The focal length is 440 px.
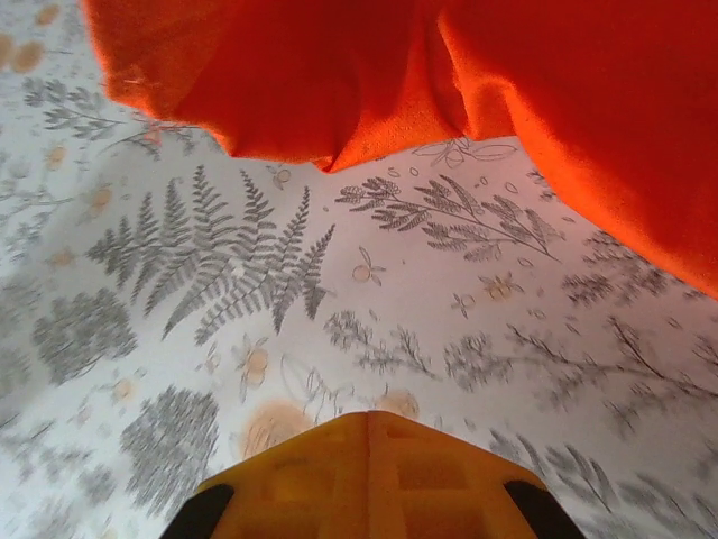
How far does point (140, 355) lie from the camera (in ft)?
0.773

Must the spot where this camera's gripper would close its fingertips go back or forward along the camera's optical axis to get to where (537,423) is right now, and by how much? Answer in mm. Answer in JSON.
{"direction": "forward", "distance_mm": 83}

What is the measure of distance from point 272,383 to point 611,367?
0.150m

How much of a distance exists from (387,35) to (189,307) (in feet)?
0.571

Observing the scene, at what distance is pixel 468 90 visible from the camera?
19.3 cm

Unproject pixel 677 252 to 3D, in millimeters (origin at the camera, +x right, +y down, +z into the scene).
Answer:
(123, -7, 170)

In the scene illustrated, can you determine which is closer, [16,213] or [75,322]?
[75,322]

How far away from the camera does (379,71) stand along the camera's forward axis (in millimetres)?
213

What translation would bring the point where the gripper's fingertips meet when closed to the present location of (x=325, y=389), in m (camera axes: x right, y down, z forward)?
(-0.018, 0.020, 0.110)

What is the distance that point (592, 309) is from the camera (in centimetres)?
18.2

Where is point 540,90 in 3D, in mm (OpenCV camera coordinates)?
(76, -76, 186)

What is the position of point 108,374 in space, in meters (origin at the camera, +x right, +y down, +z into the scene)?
(-0.139, 0.058, 0.238)

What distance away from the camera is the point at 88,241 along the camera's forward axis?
0.267 metres

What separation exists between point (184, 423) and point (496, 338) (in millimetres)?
157

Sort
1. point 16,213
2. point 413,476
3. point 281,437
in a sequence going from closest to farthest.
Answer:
point 413,476, point 281,437, point 16,213

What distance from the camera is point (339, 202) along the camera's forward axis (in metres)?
0.227

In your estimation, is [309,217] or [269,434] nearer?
[269,434]

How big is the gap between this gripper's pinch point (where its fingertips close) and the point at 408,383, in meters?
0.104

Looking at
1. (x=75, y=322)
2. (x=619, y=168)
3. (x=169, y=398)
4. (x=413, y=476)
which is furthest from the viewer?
(x=75, y=322)

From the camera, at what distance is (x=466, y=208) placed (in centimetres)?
20.8

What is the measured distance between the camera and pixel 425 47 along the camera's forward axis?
0.689 ft

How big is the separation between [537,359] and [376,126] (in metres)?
0.130

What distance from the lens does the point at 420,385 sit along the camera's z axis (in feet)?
0.633

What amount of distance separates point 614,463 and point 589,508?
1.9cm

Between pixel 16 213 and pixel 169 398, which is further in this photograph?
pixel 16 213

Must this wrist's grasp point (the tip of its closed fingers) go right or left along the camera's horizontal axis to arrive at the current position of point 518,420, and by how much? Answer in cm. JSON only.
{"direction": "right", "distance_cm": 6.3}
